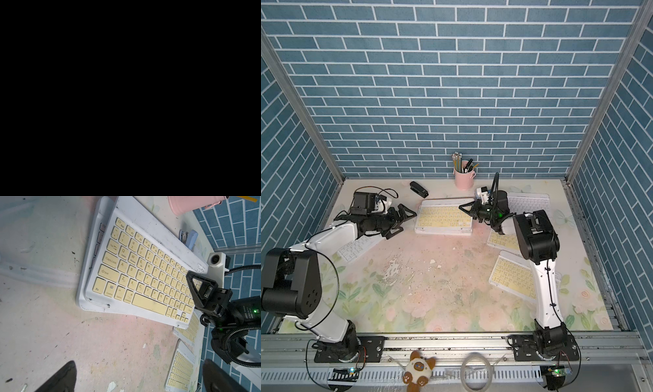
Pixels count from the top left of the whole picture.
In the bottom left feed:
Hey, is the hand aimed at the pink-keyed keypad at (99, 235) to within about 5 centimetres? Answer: No.
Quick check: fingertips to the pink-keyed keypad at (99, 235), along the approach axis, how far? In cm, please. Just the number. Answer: 12.6
